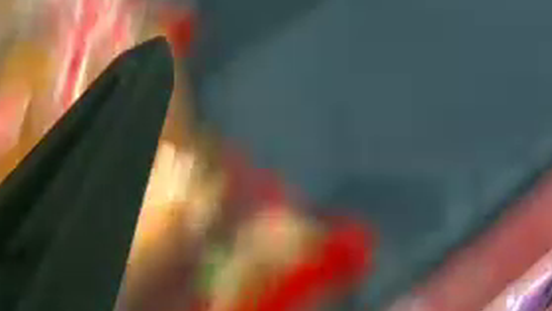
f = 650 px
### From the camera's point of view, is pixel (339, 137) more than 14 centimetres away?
yep

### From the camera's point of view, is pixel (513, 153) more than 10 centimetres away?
yep

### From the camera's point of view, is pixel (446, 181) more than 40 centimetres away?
nope

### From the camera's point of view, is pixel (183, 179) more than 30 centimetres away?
nope

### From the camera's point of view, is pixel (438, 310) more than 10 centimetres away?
yep

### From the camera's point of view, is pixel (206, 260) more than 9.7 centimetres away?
yep

